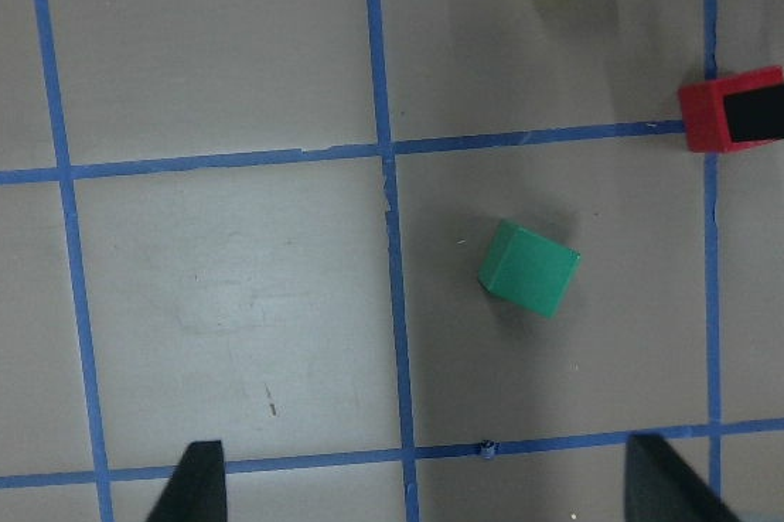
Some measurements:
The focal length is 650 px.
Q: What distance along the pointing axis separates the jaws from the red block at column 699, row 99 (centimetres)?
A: About 30.9 cm.
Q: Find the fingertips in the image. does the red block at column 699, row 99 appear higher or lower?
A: Higher.
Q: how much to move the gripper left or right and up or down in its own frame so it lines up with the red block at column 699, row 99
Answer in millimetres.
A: 219 mm to the right / 107 mm up.
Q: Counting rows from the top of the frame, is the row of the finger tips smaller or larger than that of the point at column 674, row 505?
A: Smaller.
